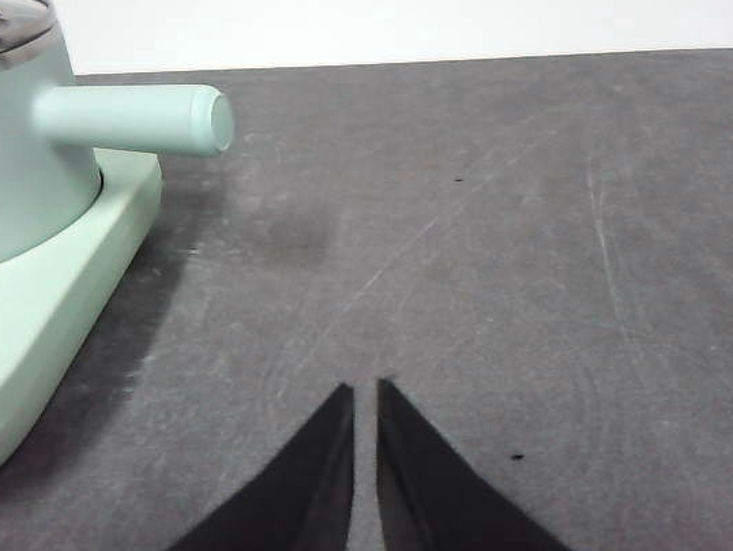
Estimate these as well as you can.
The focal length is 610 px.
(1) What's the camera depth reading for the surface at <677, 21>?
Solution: 67.1 centimeters
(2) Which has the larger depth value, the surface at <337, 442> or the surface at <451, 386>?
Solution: The surface at <451, 386>
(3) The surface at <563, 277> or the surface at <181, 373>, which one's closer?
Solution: The surface at <181, 373>
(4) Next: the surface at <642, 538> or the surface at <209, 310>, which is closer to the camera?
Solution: The surface at <642, 538>
